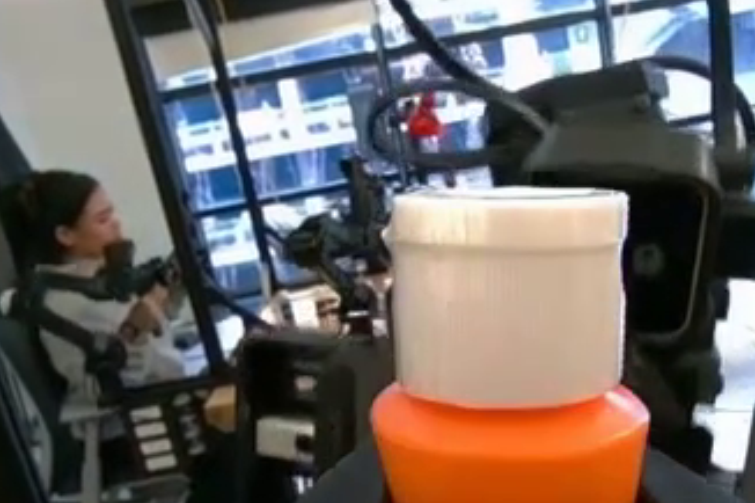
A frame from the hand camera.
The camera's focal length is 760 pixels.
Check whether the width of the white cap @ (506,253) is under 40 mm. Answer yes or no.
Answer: yes
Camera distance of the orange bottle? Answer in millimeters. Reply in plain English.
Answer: The depth of the orange bottle is 80 mm.
